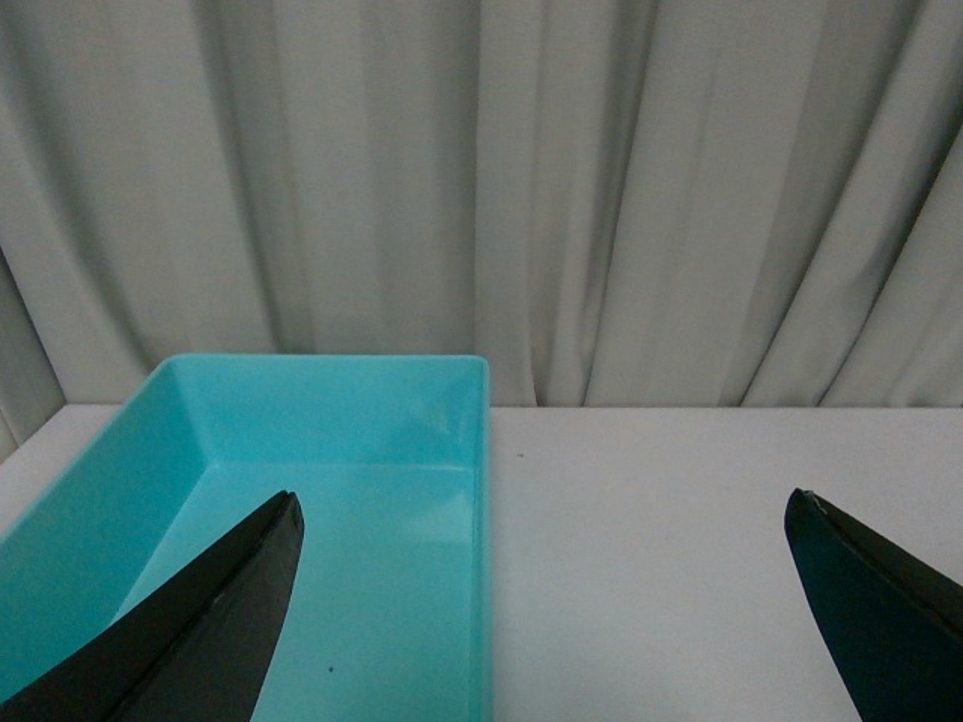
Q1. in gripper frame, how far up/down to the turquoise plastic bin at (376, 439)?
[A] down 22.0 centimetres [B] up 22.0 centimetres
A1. [A] down 22.0 centimetres

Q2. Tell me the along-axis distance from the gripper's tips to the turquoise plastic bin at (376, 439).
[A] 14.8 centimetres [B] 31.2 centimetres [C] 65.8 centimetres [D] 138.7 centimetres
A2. [B] 31.2 centimetres

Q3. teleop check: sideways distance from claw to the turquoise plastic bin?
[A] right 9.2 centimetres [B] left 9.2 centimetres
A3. [B] left 9.2 centimetres

